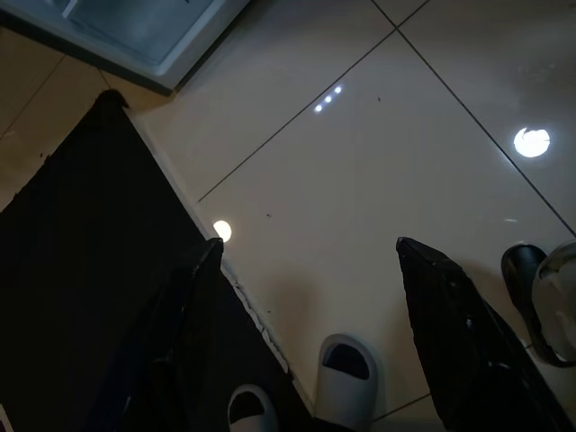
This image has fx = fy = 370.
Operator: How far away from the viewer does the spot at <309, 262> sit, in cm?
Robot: 67.6 centimetres.
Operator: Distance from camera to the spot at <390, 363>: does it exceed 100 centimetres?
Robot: No.
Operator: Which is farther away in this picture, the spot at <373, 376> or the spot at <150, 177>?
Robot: The spot at <150, 177>.
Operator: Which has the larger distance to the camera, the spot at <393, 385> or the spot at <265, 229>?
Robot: The spot at <265, 229>.
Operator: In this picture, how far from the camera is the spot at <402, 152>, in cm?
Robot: 62.4 centimetres.
